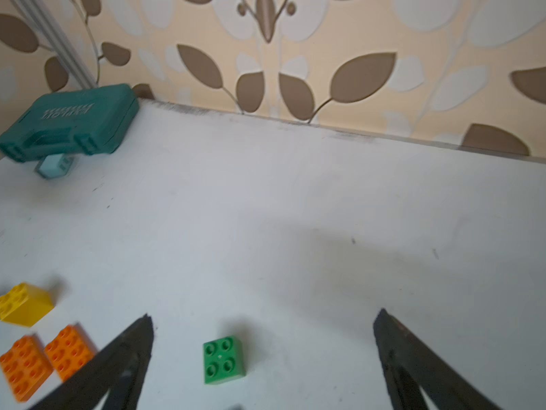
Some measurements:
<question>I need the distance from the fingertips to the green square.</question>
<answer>The green square is 7.0 inches away.</answer>
